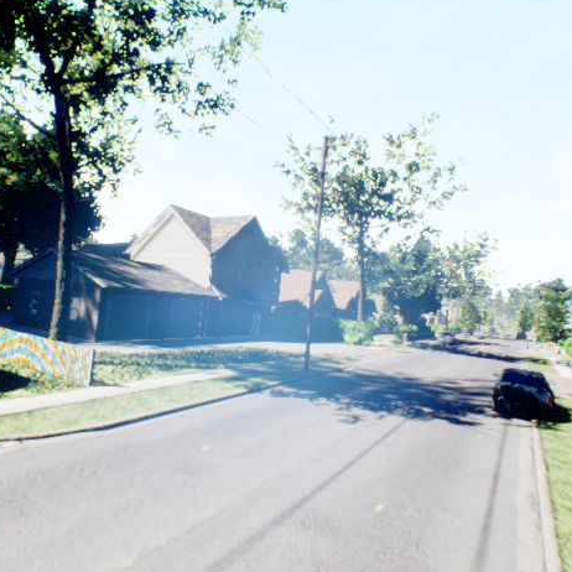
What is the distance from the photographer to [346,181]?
3605 cm

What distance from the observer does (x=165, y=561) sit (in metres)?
5.02

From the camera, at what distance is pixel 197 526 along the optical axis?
587cm

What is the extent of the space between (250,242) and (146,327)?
14.0 metres

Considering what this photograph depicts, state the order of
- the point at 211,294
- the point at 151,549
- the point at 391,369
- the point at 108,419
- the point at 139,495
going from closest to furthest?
the point at 151,549 < the point at 139,495 < the point at 108,419 < the point at 391,369 < the point at 211,294

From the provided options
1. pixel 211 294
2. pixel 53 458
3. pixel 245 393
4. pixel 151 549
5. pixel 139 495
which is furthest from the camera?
pixel 211 294

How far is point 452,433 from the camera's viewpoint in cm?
1228

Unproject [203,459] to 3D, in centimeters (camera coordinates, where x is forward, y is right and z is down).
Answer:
(830, -176, 367)

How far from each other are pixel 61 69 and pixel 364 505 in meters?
18.0

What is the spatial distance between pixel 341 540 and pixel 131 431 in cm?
574

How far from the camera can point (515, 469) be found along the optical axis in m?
9.89

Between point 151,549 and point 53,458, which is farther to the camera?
point 53,458

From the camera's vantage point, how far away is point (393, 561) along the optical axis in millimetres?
5692

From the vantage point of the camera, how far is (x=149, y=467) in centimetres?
763

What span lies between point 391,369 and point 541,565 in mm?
18642

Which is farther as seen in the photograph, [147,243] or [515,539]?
[147,243]

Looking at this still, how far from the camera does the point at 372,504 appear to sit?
726 cm

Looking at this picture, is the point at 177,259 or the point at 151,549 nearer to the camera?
the point at 151,549

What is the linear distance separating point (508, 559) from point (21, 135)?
23.1 metres

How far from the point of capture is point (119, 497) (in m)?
6.41

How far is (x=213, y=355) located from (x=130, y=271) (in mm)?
10346

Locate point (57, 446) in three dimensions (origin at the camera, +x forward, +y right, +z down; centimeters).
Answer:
(806, -480, 336)

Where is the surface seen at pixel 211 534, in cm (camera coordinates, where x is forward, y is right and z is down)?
(573, -110, 360)
